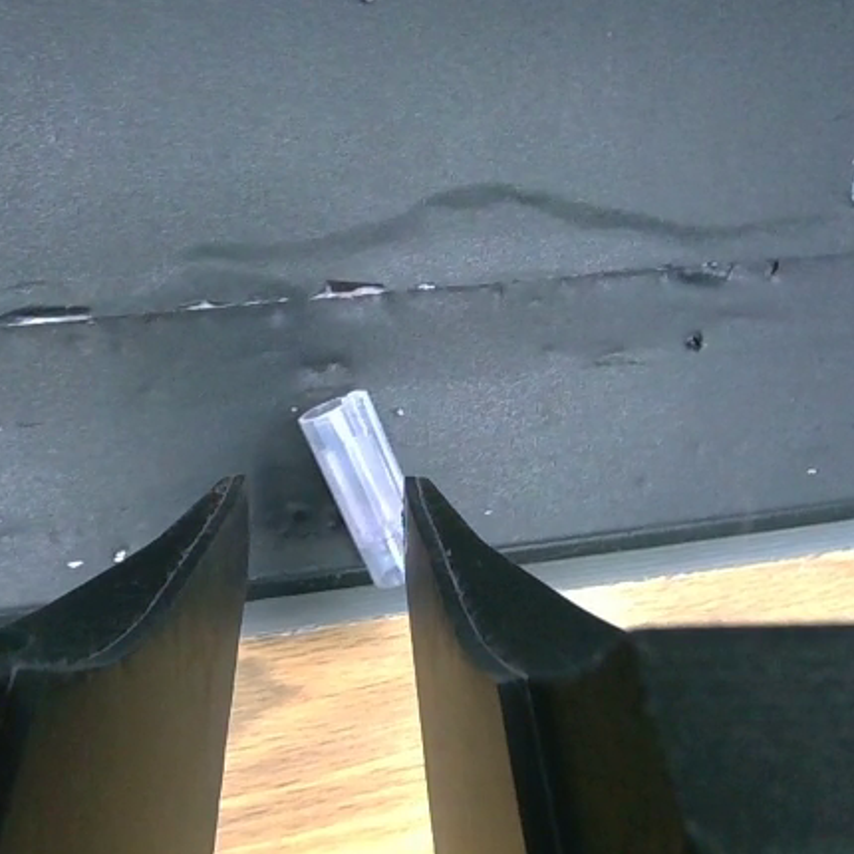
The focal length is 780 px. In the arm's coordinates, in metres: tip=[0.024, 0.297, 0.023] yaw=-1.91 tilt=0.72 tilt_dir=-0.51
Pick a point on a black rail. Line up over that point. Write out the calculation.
Black rail: pixel (312, 151)
Where the gripper would land: (316, 480)
Gap right in the image ≈ 0.001 m
Gap up in the image ≈ 0.065 m
Image right, in the arm's axes = (cos(yaw), sin(yaw)) = (cos(-1.91), sin(-1.91)) = (-0.333, -0.943)
Image up, in the arm's axes = (-sin(yaw), cos(yaw)) = (0.943, -0.333)
Move = gap right × image right + gap up × image up = 0.001 × (-0.333, -0.943) + 0.065 × (0.943, -0.333) = (0.061, -0.023) m
New position = tip + move = (0.024, 0.297) + (0.061, -0.023) = (0.085, 0.274) m
Distance to move = √(0.061² + (-0.023)²) = 0.065 m
Already lined up (within 0.02 m)? 0.065 ≥ 0.02, so no
